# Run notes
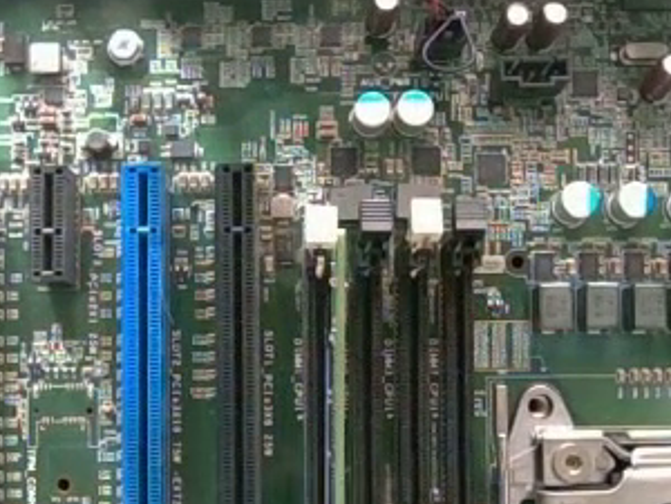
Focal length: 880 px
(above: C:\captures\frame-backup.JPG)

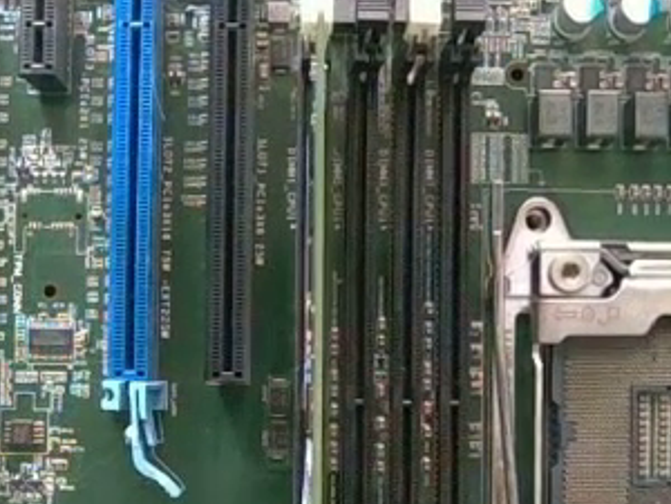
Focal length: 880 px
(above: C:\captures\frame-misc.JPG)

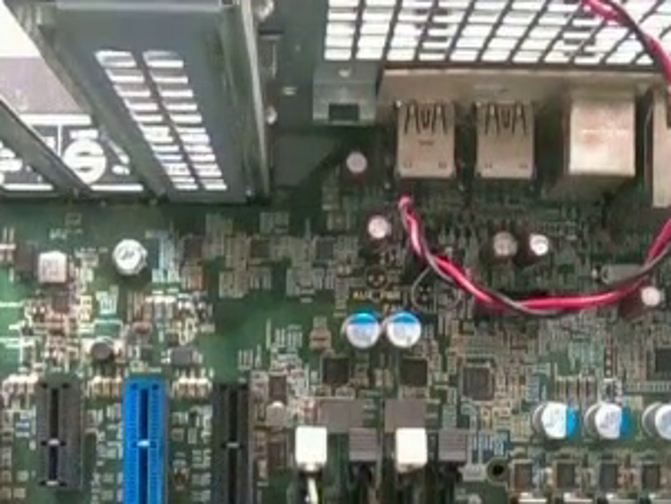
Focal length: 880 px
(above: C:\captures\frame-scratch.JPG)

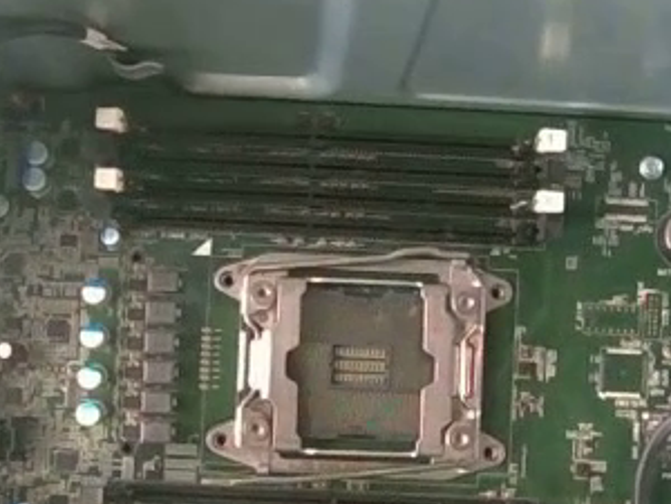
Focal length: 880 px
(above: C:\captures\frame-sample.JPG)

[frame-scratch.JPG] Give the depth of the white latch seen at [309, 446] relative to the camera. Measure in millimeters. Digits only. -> 189
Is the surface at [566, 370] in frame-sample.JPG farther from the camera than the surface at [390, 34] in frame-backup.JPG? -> Yes.
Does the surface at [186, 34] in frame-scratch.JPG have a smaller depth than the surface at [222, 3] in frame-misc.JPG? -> Yes.
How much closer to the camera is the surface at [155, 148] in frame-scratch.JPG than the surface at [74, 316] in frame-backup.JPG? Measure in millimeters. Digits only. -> 28
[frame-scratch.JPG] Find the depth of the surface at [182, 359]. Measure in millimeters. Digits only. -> 208
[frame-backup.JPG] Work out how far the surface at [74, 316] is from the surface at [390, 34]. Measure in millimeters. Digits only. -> 97
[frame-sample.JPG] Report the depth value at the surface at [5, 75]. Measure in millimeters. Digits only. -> 297
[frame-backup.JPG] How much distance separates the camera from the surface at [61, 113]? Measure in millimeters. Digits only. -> 205
